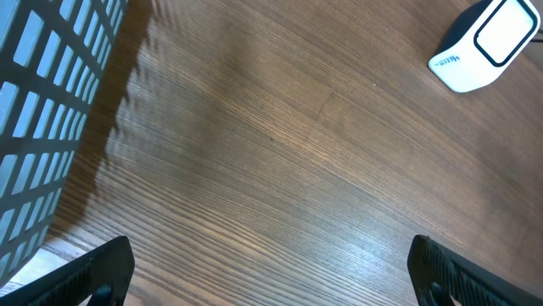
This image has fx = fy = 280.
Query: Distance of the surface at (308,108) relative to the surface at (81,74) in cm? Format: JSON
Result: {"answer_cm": 26.2}
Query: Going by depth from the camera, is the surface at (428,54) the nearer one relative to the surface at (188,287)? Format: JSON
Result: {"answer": false}
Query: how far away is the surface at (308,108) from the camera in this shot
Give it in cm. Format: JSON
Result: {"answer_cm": 38.4}
